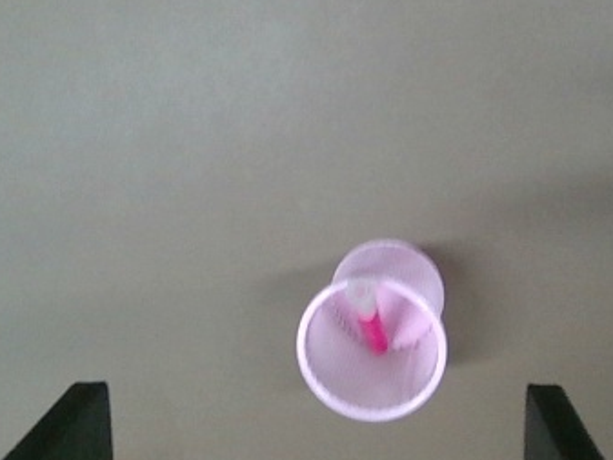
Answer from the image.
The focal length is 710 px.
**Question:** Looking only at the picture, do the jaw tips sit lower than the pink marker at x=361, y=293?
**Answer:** yes

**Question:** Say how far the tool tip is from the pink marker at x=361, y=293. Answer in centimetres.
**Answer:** about 25.6 cm

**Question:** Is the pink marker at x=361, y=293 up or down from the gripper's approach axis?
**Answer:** down

